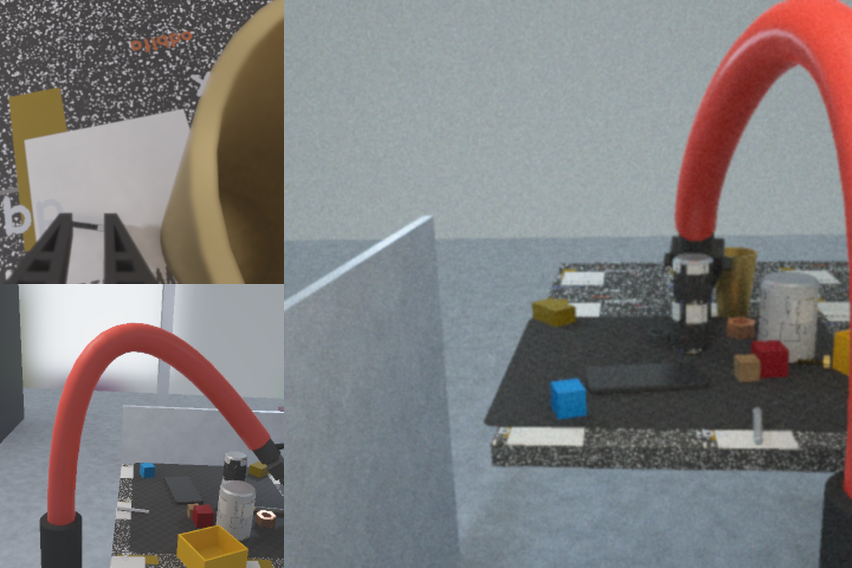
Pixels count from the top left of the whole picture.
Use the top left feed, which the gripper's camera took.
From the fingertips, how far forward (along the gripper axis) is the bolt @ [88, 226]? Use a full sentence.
The along-axis distance from the fingertips to the bolt @ [88, 226] works out to 1.2 centimeters.
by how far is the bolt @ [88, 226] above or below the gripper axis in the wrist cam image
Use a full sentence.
In the wrist camera image, the vertical offset of the bolt @ [88, 226] from the gripper's pointing line is 1.0 centimeters down.
